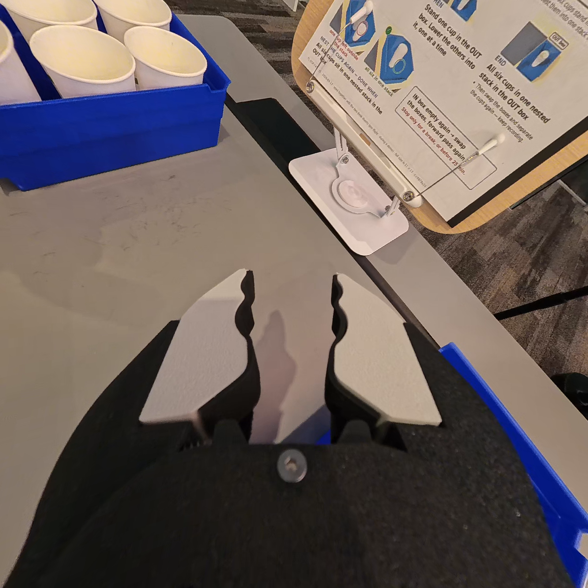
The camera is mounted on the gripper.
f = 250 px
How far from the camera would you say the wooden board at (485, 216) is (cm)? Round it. 27 cm
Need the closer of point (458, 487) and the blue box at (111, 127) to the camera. Point (458, 487)
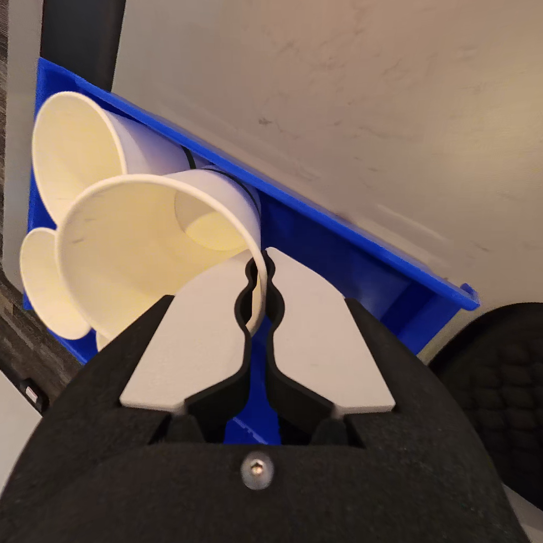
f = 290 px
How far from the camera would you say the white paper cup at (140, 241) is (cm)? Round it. 15 cm
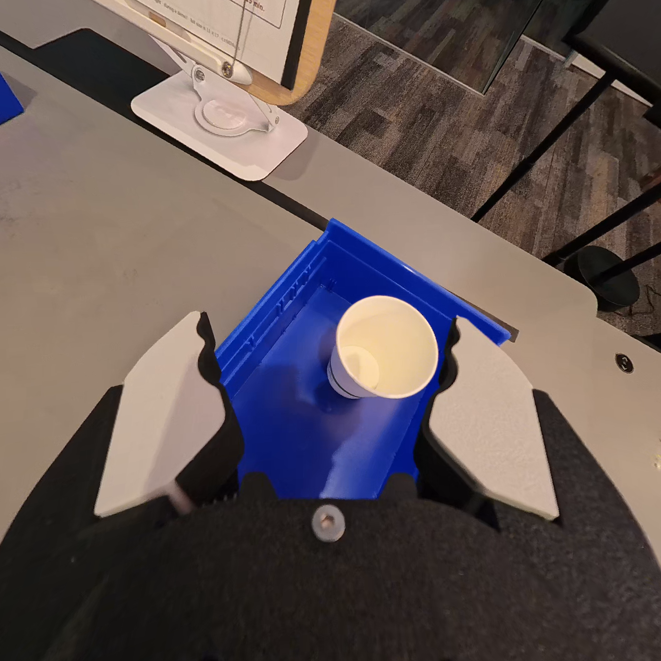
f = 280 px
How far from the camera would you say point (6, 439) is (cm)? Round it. 25 cm
